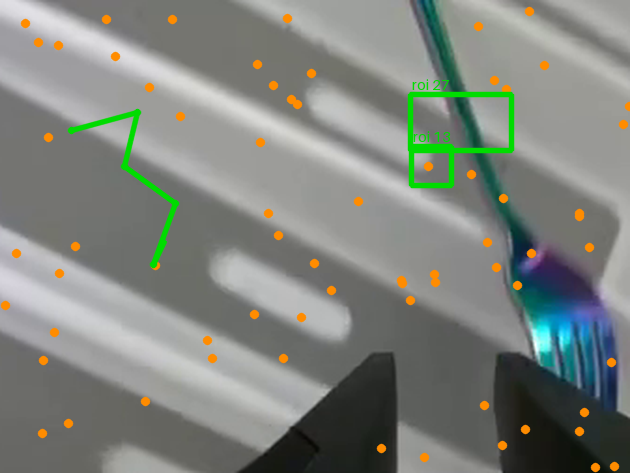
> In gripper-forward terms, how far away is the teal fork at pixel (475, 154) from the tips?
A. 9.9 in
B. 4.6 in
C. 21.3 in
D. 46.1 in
B
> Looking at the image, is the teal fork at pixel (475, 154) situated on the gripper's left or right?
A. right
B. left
A
